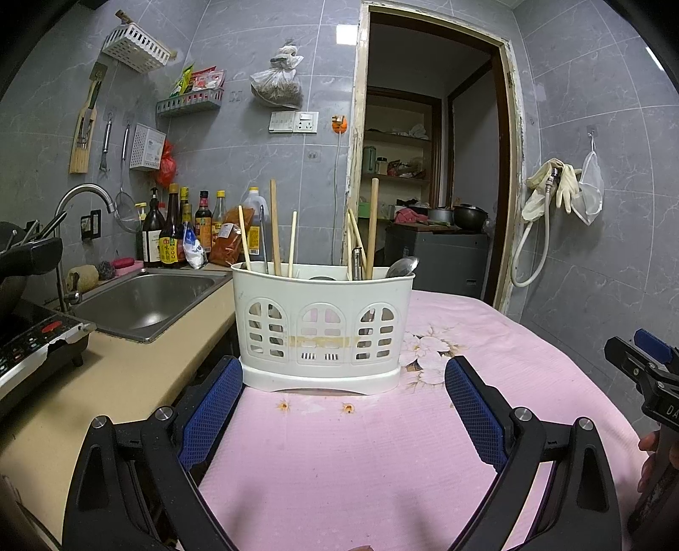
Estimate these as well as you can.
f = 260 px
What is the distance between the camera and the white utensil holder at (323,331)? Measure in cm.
I'd say 23.8 cm.
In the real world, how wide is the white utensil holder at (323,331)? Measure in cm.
Somewhere near 17.1 cm.
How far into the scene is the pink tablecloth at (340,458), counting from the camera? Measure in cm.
The depth is 17.5 cm.
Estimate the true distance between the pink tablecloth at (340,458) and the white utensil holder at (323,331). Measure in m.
Somewhere around 0.116 m.
